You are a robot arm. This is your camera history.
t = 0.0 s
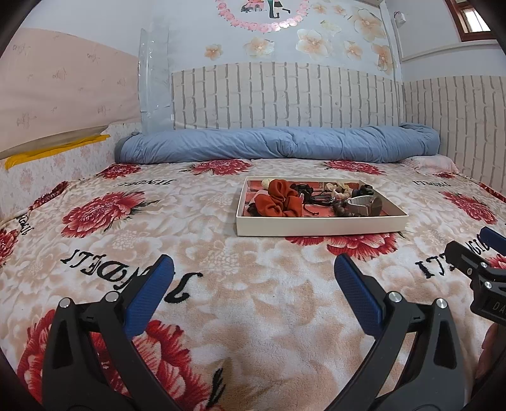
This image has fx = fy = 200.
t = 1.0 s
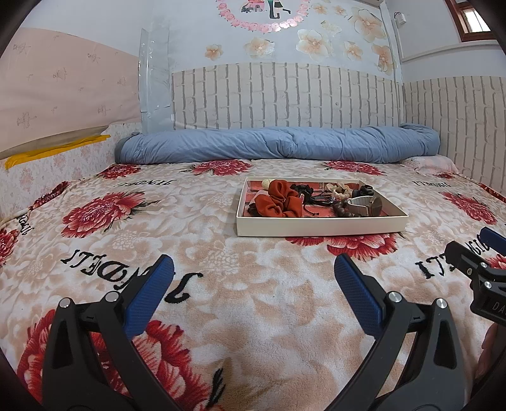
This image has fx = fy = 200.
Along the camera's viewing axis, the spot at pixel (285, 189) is 354 mm out.
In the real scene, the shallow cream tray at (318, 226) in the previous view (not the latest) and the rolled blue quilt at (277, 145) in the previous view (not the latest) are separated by 672 mm, point to point.
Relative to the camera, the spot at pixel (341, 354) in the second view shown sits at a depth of 119 mm.
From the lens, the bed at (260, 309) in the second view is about 180 mm away.
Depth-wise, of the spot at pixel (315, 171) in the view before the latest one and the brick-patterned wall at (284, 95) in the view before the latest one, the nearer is the spot at pixel (315, 171) in the view before the latest one.
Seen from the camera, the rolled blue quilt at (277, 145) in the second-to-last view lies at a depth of 898 mm.
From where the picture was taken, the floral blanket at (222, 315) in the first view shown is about 172 mm away.
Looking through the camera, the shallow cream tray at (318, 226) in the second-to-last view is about 298 mm away.
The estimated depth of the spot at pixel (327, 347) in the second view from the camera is 129 mm.
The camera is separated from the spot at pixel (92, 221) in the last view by 347 mm.
